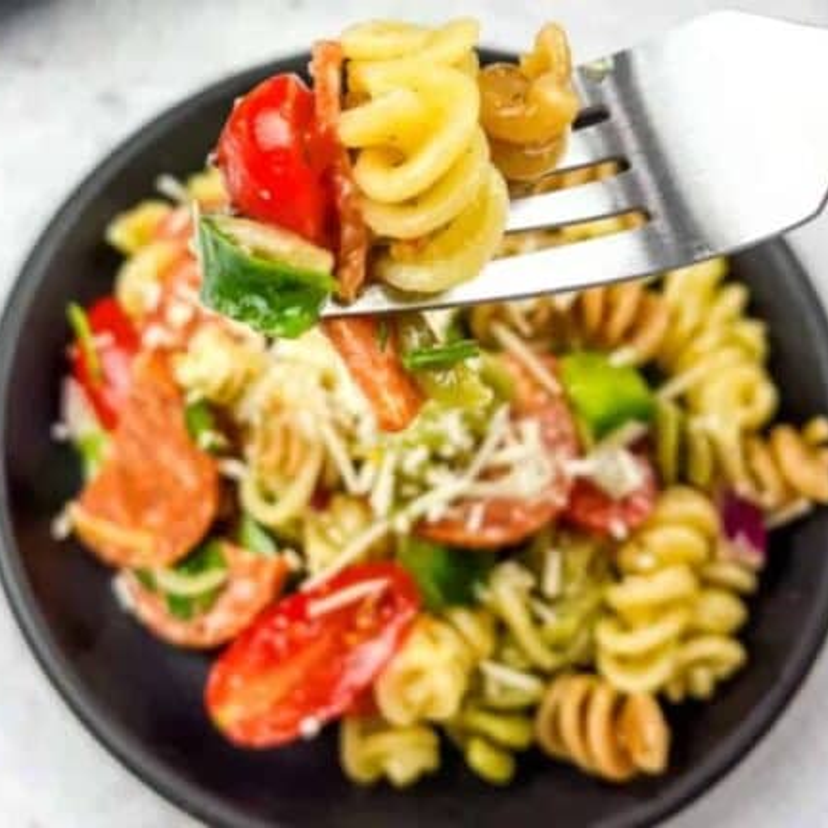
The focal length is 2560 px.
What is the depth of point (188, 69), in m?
0.397
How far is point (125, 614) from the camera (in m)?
0.354
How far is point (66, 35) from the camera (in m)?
0.397
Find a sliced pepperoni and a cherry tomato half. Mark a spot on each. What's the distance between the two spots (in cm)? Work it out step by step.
Sliced pepperoni: at (148, 480), depth ≈ 34.4 cm
Cherry tomato half: at (311, 656), depth ≈ 33.8 cm
Gap across the image ≈ 3.2 cm
Depth gap = 34.4 − 33.8 = 0.6 cm
Distance = √(gap across the image² + depth gap²) = √(3.2² + 0.6²) = 3.3 cm
